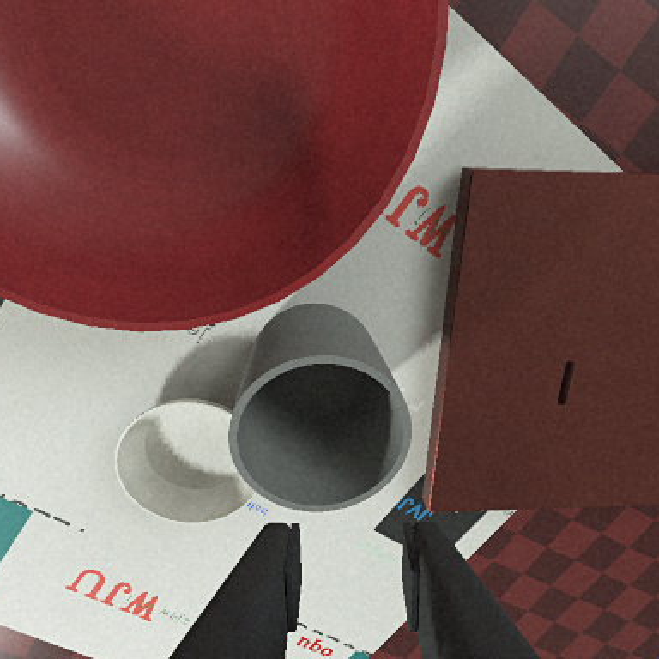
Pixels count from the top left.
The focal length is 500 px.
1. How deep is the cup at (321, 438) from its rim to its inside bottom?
6 centimetres
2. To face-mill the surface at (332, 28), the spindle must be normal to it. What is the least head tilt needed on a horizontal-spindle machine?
49 degrees
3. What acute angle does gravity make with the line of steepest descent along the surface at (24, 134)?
54 degrees
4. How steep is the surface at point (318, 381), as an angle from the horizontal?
0 degrees
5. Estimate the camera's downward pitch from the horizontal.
68 degrees
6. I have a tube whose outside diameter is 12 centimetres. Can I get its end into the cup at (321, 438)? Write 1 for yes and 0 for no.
0
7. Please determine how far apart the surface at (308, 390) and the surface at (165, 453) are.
7 centimetres
